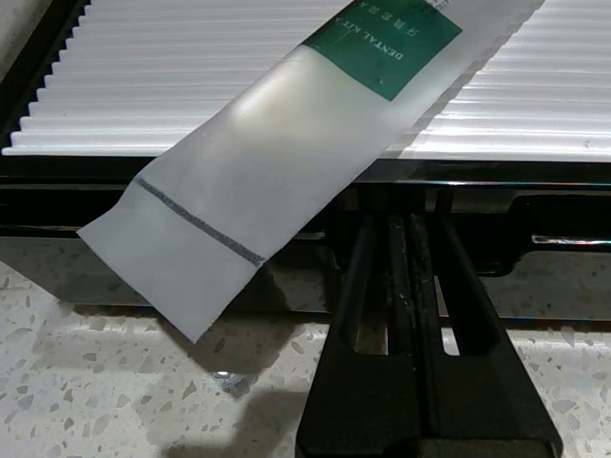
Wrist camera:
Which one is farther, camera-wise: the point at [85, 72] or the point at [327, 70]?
the point at [85, 72]
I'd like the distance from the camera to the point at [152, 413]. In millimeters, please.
149 mm
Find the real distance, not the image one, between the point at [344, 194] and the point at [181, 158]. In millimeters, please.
34 mm
